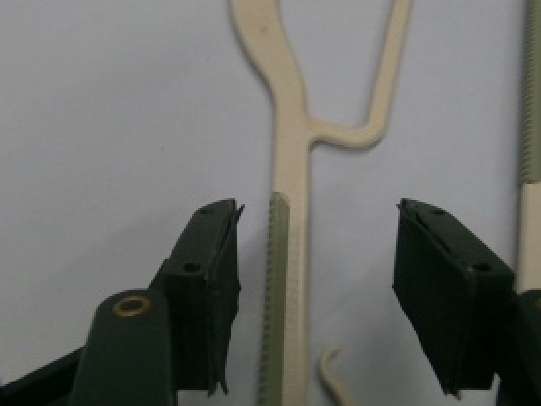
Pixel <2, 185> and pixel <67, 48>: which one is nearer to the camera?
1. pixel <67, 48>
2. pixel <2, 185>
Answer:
2
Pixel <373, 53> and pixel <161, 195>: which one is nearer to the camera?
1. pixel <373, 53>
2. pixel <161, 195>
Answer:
2
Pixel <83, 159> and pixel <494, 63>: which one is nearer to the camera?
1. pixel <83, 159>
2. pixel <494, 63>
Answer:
1
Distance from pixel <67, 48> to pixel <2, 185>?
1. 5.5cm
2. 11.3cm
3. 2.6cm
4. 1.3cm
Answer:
1
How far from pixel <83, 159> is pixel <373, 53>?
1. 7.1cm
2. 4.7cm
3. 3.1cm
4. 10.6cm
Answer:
4
